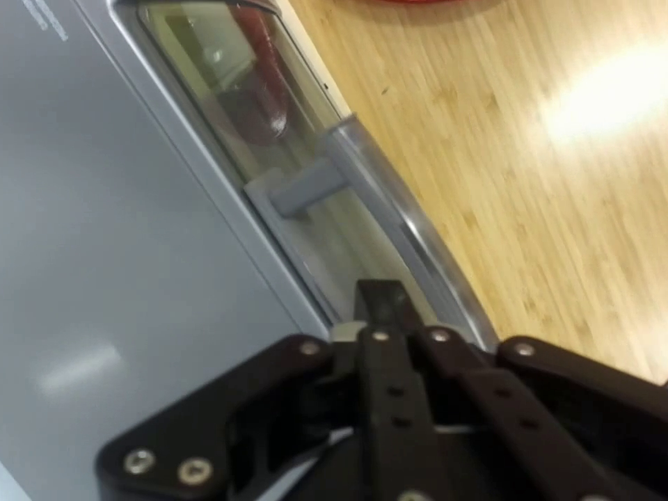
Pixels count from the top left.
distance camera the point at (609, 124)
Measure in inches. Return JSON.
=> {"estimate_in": 15.9}
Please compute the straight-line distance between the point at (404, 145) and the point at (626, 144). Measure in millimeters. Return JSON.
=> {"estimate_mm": 165}
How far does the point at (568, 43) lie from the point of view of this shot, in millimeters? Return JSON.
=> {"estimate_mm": 393}
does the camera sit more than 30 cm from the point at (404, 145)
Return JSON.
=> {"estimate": true}
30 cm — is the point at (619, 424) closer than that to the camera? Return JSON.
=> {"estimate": true}
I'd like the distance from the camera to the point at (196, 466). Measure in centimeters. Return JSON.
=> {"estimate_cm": 8.5}
